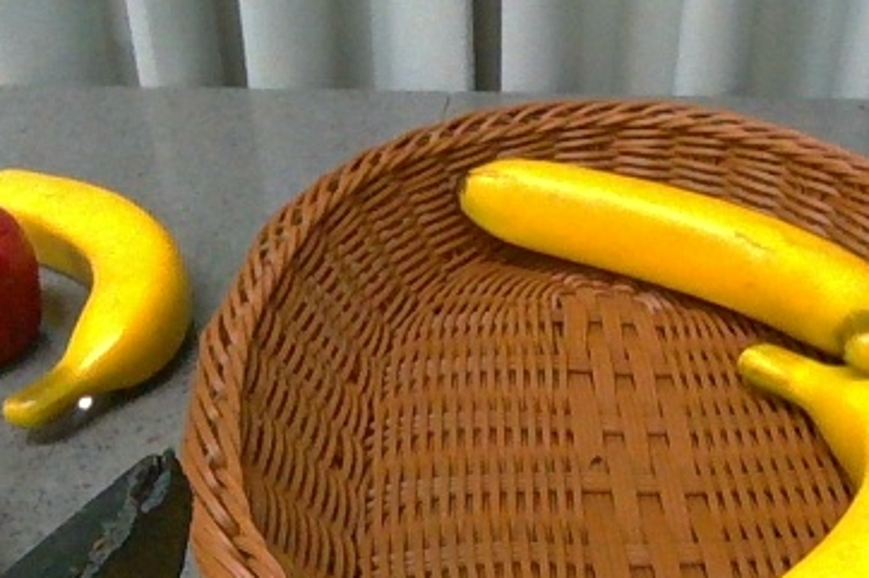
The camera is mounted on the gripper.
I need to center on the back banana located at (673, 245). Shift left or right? Right
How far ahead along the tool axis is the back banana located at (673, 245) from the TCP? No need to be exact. 0.25 metres
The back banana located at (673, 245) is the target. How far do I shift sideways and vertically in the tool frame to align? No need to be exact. Right: 0.07 metres; down: 0.11 metres
